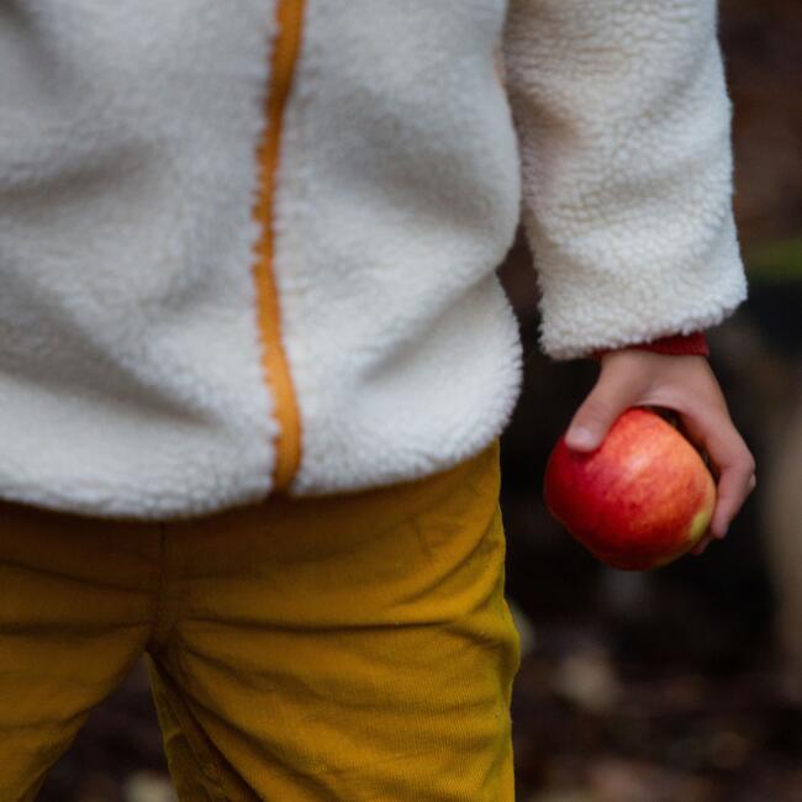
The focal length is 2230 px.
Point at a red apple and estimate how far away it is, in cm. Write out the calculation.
Pixel: (633, 492)
Opposite edges: (545, 484), (715, 501)
Span in pixels = √((715 - 545)² + (501 - 484)²) = 171 px
True span ≈ 7.0 cm
Depth = focal length · true span / span in pixels = 2230 · 7.0 / 171 = 91.3 cm
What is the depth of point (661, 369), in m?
0.923
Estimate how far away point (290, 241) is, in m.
0.830
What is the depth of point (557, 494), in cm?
93.4
